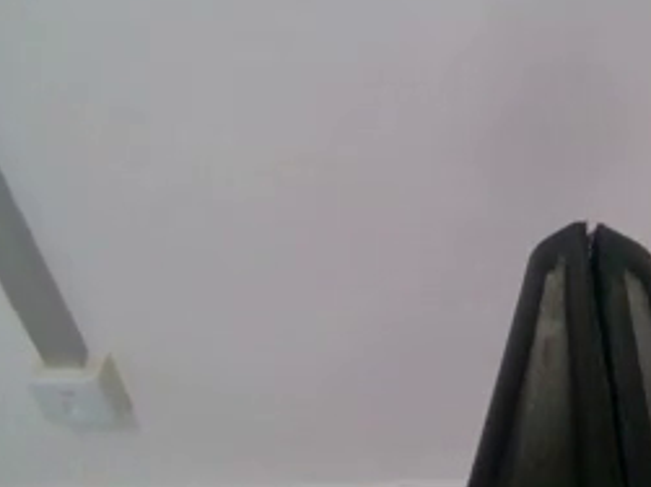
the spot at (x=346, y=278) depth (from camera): 63.4 cm
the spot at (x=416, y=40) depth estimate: 51.3 cm
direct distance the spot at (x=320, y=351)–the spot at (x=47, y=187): 22.5 cm
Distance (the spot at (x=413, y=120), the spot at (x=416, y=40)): 5.4 cm
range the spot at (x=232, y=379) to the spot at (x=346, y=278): 15.0 cm
